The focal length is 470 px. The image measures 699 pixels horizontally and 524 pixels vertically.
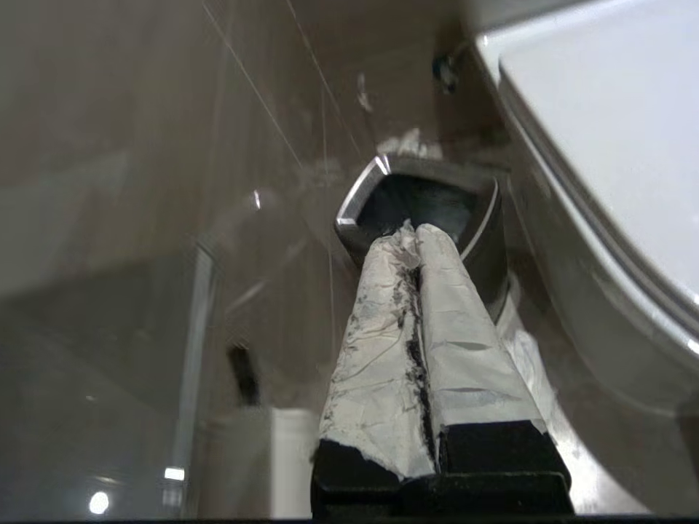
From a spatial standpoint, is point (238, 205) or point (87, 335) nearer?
point (87, 335)

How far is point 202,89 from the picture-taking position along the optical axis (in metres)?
0.464

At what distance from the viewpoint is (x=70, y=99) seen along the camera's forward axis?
0.302 meters

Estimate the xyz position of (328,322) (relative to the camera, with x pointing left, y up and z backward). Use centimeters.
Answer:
(2.8, -8.2, -64.8)

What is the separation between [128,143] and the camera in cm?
34.4

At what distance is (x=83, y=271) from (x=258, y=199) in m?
0.264

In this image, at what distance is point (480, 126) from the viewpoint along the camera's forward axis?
1109 mm

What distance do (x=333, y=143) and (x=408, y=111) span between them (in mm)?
249

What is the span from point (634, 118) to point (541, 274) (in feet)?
1.560

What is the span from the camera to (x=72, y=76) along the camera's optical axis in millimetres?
307

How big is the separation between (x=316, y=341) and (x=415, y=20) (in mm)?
657

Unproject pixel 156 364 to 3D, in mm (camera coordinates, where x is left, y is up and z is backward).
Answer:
(125, -67, -313)

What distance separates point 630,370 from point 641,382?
0.096ft

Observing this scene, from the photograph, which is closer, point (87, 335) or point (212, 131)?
point (87, 335)

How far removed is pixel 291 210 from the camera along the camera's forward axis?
621mm

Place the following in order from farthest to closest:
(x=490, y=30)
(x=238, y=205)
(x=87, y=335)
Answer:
(x=490, y=30) → (x=238, y=205) → (x=87, y=335)

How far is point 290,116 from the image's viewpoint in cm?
71.4

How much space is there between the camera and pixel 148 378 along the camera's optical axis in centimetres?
30.4

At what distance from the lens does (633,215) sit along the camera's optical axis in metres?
0.413

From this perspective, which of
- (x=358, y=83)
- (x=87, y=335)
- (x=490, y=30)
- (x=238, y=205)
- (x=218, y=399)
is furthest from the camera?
(x=358, y=83)

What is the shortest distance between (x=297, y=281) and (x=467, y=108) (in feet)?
2.318

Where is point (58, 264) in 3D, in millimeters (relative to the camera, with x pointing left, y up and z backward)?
(159, -1, -265)

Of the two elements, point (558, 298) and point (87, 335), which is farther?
point (558, 298)
